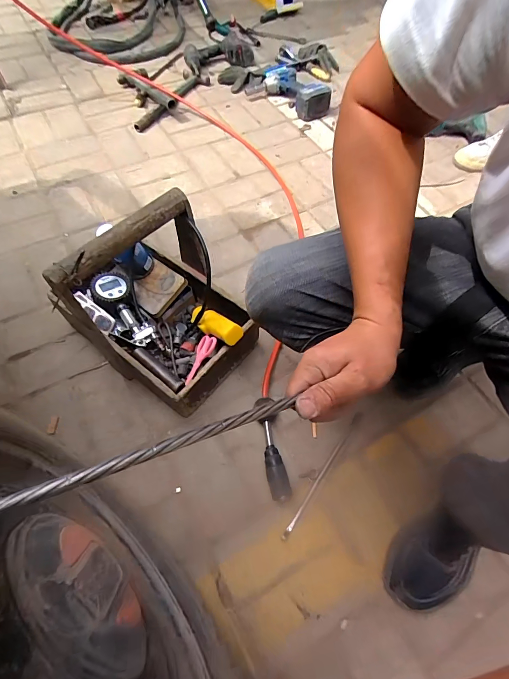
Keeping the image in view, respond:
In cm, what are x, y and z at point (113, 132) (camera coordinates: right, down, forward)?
(-43.9, -65.0, 114.2)

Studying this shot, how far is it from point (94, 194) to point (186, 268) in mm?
465

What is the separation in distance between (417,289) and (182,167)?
0.894m

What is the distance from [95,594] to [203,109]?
4.420ft

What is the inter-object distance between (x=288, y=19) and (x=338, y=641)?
6.518 ft

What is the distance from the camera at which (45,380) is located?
69.0 centimetres

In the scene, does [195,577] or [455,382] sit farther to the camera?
[455,382]

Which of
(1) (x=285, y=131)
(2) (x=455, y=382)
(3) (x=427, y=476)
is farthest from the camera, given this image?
(1) (x=285, y=131)

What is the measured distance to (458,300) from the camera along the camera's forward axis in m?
0.361

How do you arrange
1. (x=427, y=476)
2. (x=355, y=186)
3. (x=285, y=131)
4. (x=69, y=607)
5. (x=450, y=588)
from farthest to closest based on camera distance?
(x=285, y=131) > (x=427, y=476) > (x=450, y=588) > (x=355, y=186) > (x=69, y=607)

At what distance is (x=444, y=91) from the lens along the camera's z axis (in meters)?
0.234

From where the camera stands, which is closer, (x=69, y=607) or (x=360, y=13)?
(x=69, y=607)

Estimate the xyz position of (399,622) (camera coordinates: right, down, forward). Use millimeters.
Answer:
(221, 430, 485)

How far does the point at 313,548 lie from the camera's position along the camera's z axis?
1.800 ft

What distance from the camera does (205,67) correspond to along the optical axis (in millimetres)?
1294

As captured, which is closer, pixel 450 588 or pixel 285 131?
pixel 450 588

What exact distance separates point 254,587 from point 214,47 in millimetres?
1734

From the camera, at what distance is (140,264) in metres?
0.714

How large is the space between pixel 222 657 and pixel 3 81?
1704mm

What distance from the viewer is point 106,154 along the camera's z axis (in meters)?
1.067

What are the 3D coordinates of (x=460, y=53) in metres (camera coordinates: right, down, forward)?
(0.128, -0.177, 0.211)

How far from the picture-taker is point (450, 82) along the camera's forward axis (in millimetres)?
228

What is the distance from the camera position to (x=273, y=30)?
1406 mm
